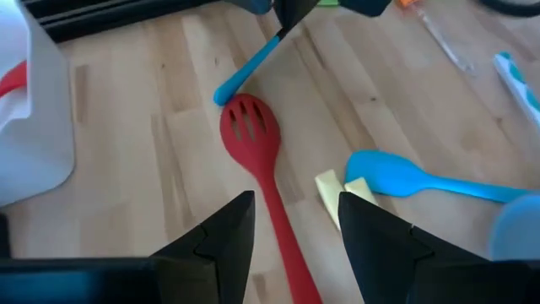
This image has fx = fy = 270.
In the camera on the hand, the slim blue utensil handle at (225, 91) is how much up or down from the gripper center line?
up by 2.2 centimeters
20 centimeters forward along the gripper axis — would that still leave it short of the red spoon at (248, 123)?
no
How far away from the fingertips is the blue spatula at (394, 176)?
15.9 centimeters
How far is the slim blue utensil handle at (225, 91) displaced sideways from the gripper fingers?
left by 5.7 centimeters
If I wanted my jaws lined up with the red spoon at (248, 123), how far would I slide sideways?
left by 3.3 centimeters
How far away along the pointing direction is the slim blue utensil handle at (225, 91) from the gripper fingertips?
17.9 centimeters
